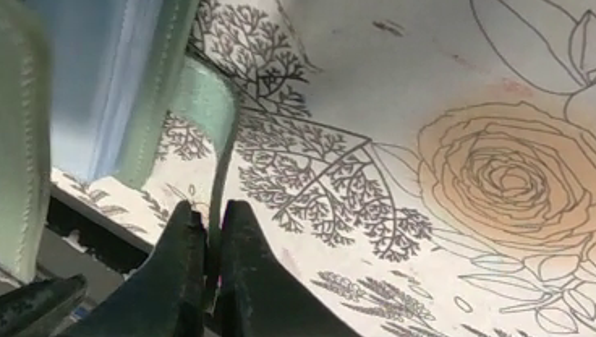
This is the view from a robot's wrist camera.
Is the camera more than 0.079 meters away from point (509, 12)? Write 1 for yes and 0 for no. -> 1
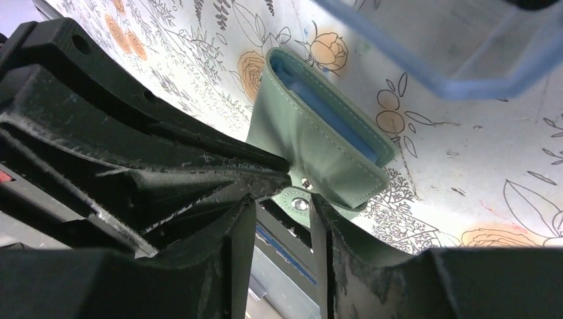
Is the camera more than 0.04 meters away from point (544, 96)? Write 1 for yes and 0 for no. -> 1
